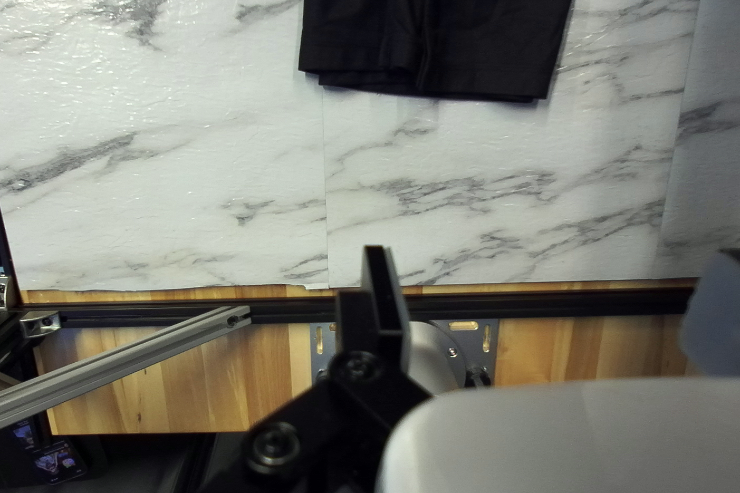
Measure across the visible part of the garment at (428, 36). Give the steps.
Physical size ≈ 20.8 cm
Opposite edges: (301, 36), (561, 36)
Apparent size = 561 - 301 = 260 px
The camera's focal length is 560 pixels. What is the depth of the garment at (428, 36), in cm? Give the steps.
Depth = focal length · physical size / apparent size = 560 · 20.8 / 260 = 44.8 cm
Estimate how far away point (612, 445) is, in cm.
7.0
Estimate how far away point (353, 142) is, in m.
0.493
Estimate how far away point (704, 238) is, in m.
0.513
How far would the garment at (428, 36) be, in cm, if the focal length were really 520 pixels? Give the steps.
Depth = focal length · physical size / apparent size = 520 · 20.8 / 260 = 41.6 cm
